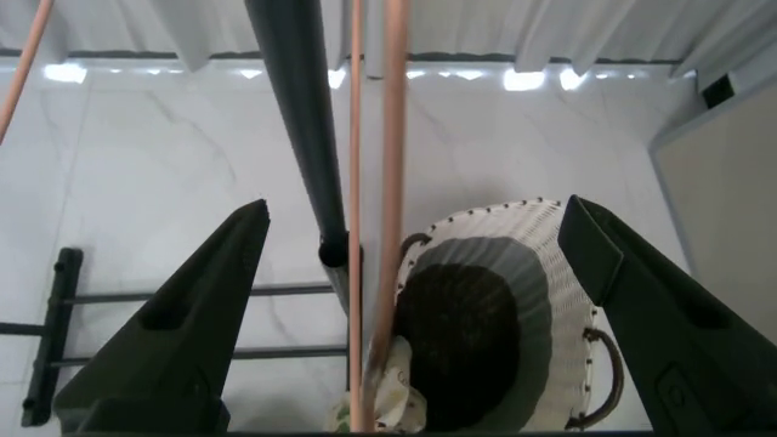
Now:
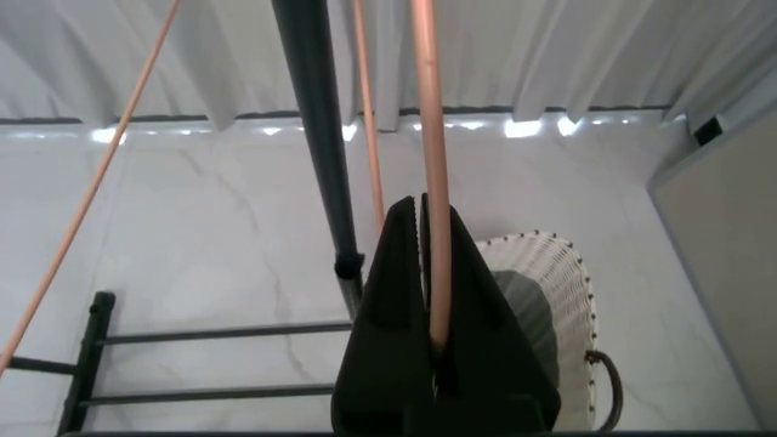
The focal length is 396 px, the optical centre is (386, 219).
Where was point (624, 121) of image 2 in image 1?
[630, 76]
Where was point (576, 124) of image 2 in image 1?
[580, 77]
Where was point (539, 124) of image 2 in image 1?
[542, 76]
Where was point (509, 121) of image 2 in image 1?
[510, 72]
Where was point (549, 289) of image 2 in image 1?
[546, 258]
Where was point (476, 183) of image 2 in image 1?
[471, 139]
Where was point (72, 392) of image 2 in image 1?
[41, 354]
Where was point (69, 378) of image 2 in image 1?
[37, 339]
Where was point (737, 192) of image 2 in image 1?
[744, 158]
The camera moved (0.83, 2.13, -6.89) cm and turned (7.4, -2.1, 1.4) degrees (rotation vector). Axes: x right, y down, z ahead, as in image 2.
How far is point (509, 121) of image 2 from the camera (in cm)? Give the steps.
In image 1: (510, 72)
Lens distortion: small
Without the rotation = (510, 72) rotated by (-7.4, 2.1, -1.4) degrees = (518, 123)
Parallax in x = 518 − 509 = 9 px, too small to triangulate
Estimated depth ≈ 138.1 cm
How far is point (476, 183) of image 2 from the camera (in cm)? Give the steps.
In image 1: (471, 139)
Lens distortion: small
Without the rotation = (471, 139) rotated by (-7.4, 2.1, -1.4) degrees = (483, 189)
Parallax in x = 483 − 476 = 7 px, too small to triangulate
Estimated depth ≈ 128.1 cm
